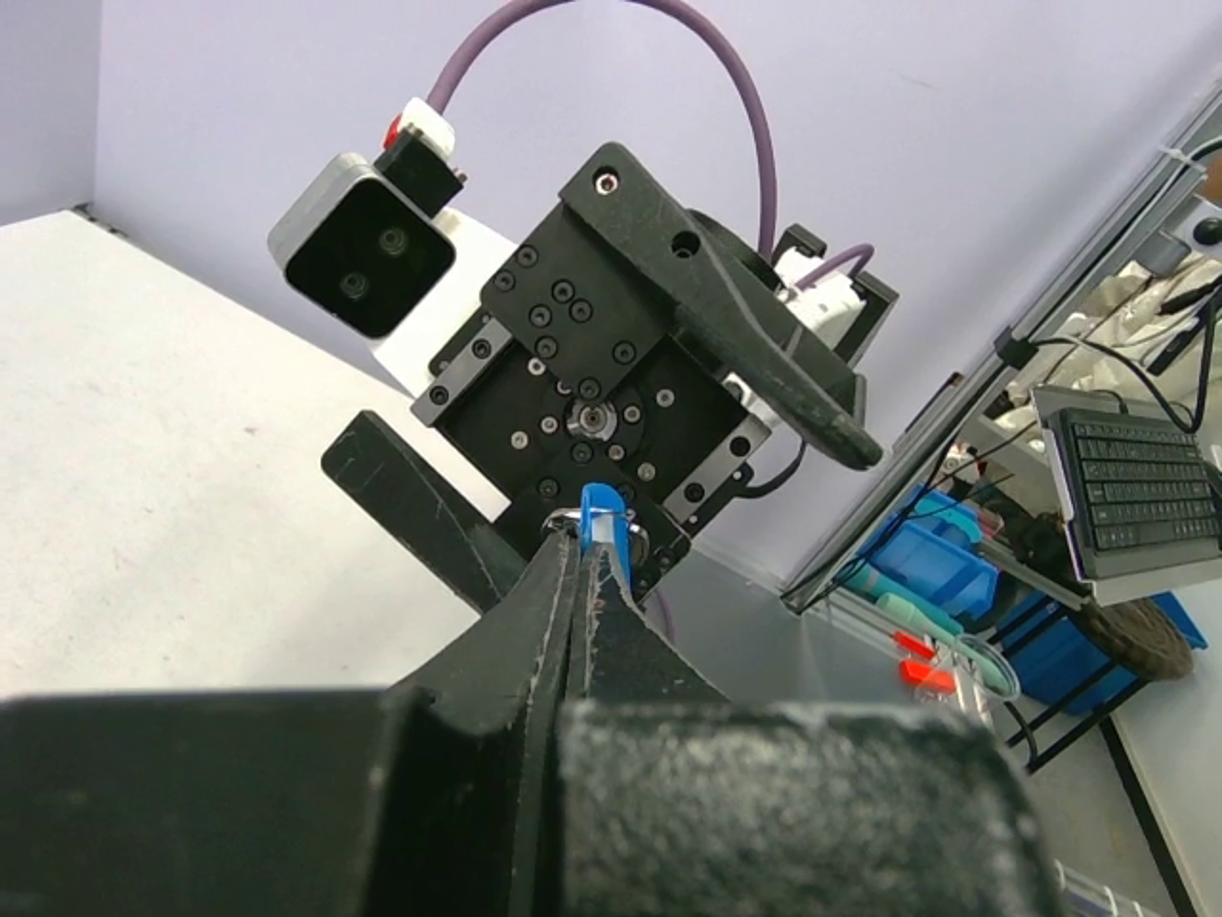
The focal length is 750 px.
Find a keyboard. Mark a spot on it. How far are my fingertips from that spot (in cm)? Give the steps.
Where the fingertips would meet: pixel (581, 553), depth ~ 14.9 cm
Keyboard: pixel (1138, 478), depth ~ 68.8 cm
Ahead = object depth - fingertip depth = 68.8 - 14.9 = 53.9 cm
Right of the fingertips ~ 49.8 cm
Down from the fingertips ~ -0.7 cm
Distance = sqrt(ahead**2 + right**2 + down**2) = sqrt(53.9**2 + 49.8**2 + (-0.7)**2) = 73.4 cm
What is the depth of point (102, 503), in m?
0.625
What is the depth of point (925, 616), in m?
1.061
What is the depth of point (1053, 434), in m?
0.631
